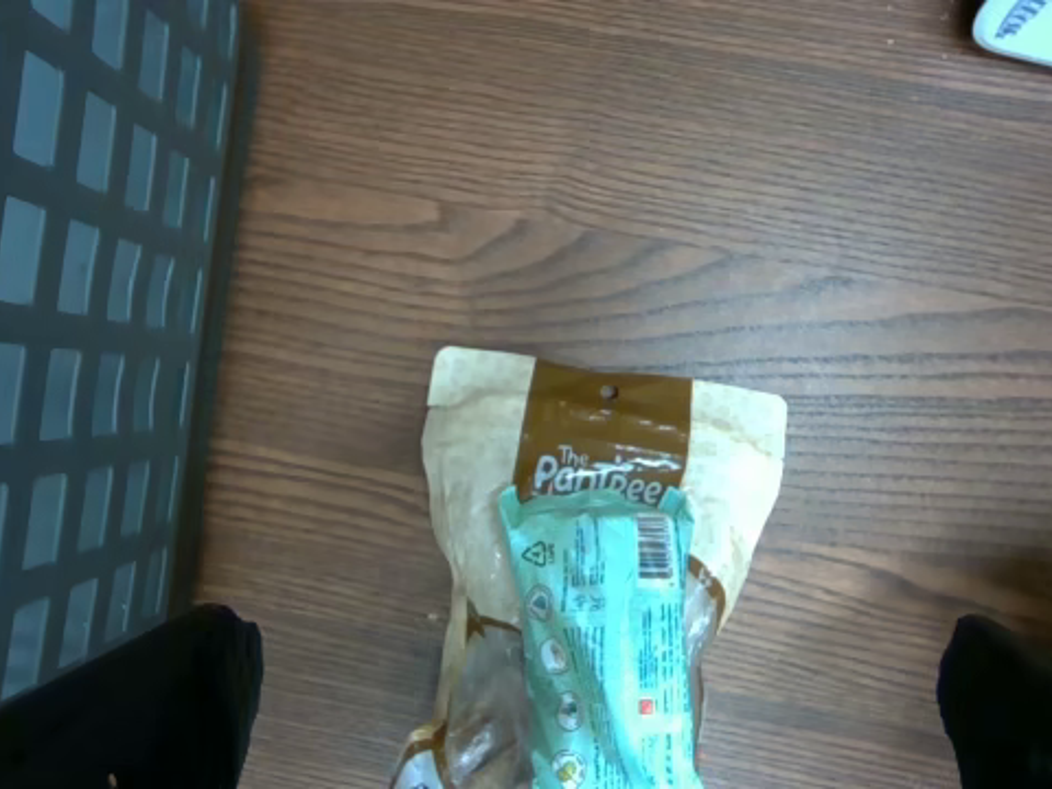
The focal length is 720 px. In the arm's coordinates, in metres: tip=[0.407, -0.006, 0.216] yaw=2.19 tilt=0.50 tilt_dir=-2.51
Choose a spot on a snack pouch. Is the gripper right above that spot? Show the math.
Snack pouch: at (601, 505)
Where the gripper would land: (592, 502)
Error right in the picture ≈ 0.004 m
Error up in the picture ≈ -0.002 m
Picture right, in the arm's axes = (cos(yaw), sin(yaw)) = (cos(2.19), sin(2.19)) = (-0.580, 0.814)
Picture up, in the arm's axes = (-sin(yaw), cos(yaw)) = (-0.814, -0.580)
Move = error right · picture right + error up · picture up = 0.004 · (-0.580, 0.814) + (-0.002) · (-0.814, -0.580) = (-0.001, 0.004) m
Goal = tip + move = (0.407, -0.006) + (-0.001, 0.004) = (0.406, -0.002) m
Distance to move = √((-0.001)² + 0.004²) = 0.004 m
Lined up (within 0.02 m)? 0.004 < 0.02, so yes
